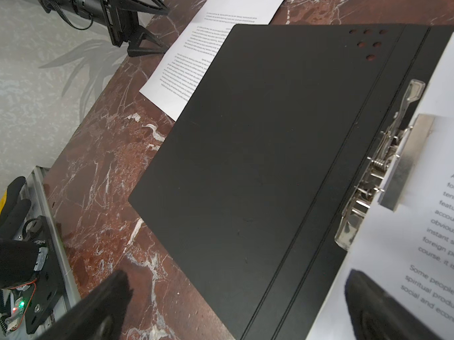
In standard image coordinates, is the x value of the metal clip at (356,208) greater than half the image width?
Yes
From the camera's view, is it untrue that the metal clip is not to the right of the black folder?
Yes
